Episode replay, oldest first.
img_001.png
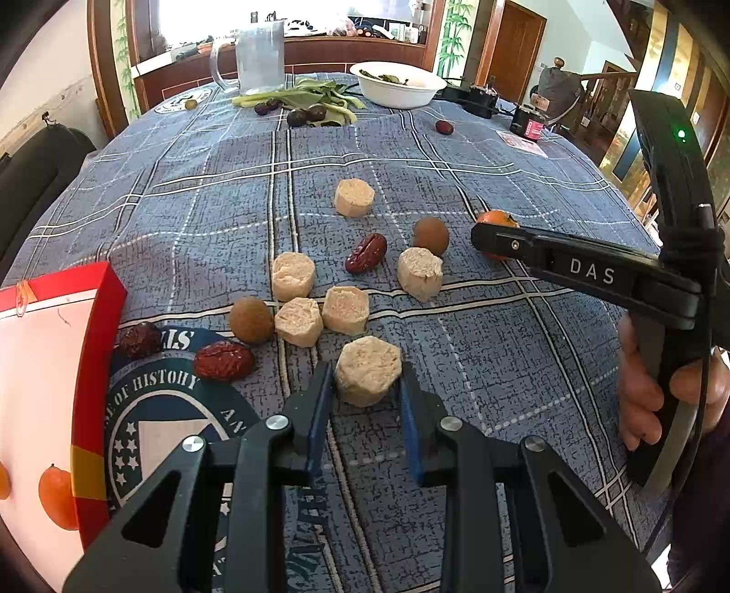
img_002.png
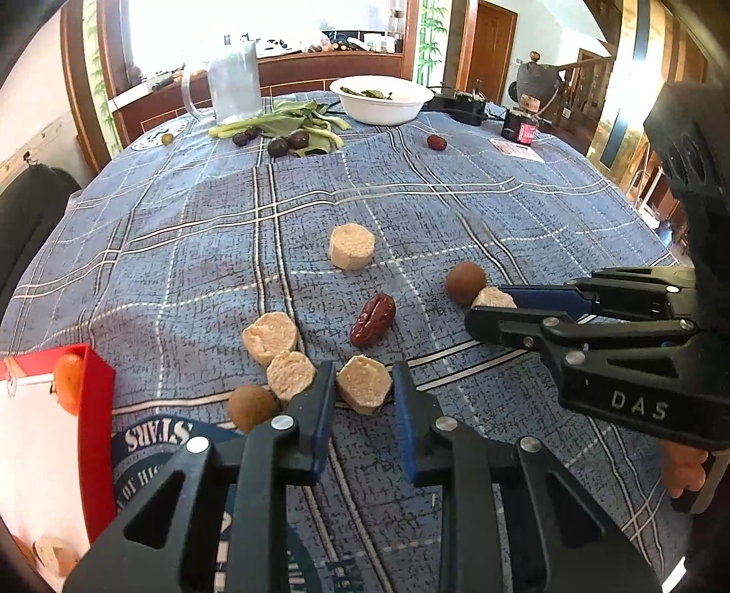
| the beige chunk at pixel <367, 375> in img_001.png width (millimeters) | 24 |
